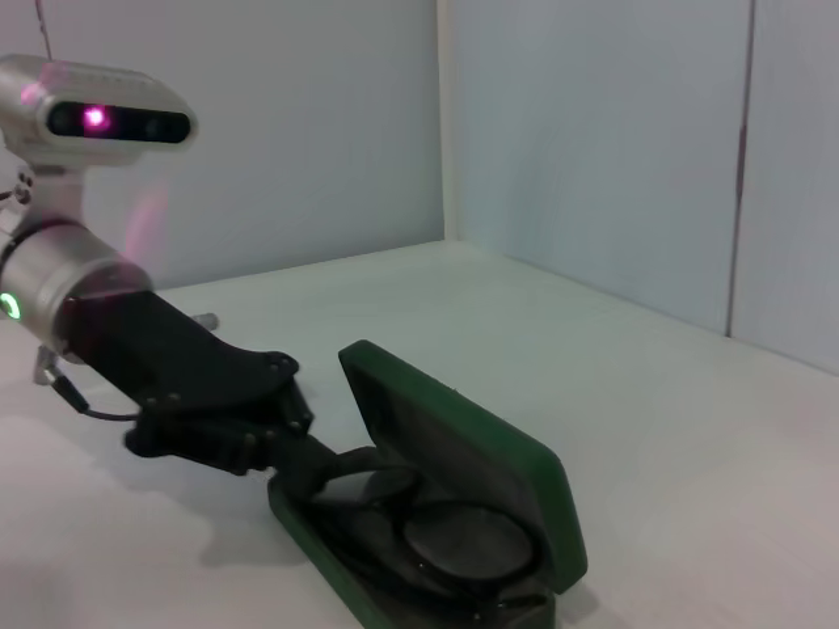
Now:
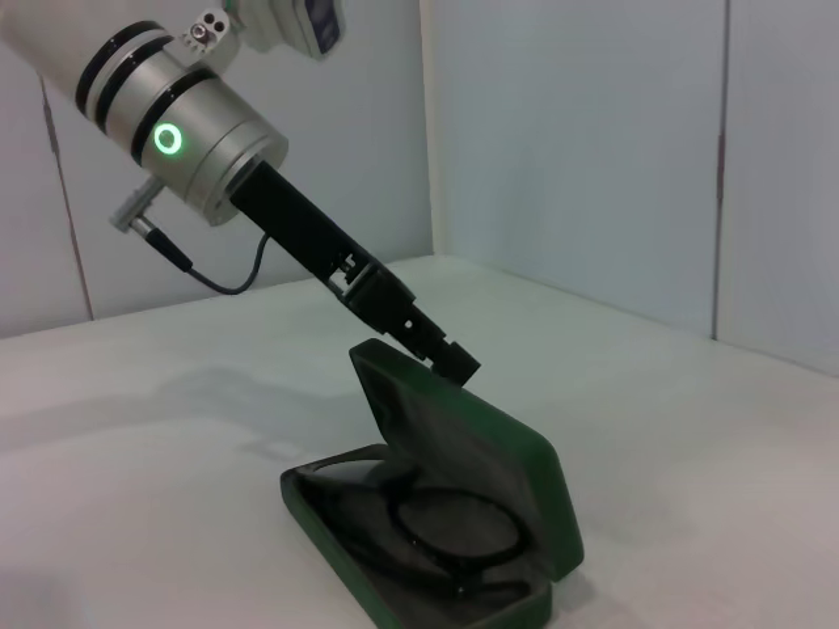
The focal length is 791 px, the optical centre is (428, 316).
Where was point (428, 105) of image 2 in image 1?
[441, 87]
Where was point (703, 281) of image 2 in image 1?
[718, 277]
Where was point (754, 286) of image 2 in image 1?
[771, 284]
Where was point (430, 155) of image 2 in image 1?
[443, 138]
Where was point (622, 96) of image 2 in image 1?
[640, 84]
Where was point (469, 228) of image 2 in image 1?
[481, 214]
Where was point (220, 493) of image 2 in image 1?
[219, 485]
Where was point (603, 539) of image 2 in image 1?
[607, 546]
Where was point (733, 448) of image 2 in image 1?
[743, 454]
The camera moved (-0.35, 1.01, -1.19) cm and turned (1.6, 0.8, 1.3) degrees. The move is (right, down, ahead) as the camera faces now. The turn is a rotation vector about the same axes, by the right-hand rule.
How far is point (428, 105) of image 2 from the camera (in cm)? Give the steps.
Same point in image 1: (441, 87)
Lens distortion: small
Without the rotation = (441, 87) rotated by (-1.6, -0.8, -1.3) degrees = (425, 111)
Parallax in y = 111 − 105 = 6 px, too small to triangulate
Depth ≈ 94.3 cm
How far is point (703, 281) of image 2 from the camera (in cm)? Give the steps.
Same point in image 1: (718, 277)
Lens distortion: small
Without the rotation = (718, 277) rotated by (-1.6, -0.8, -1.3) degrees = (705, 293)
Parallax in y = 293 − 281 = 12 px
Pixels from centre = 293 − 316 = -23 px
Depth = (focal length × move down − pixels from centre × move ahead) / parallax = (791 × 1.01 − (-23) × (-1.19)) / 12 = (798.91 − 27.37) / 12 = 771.54 / 12 = 64.3 cm
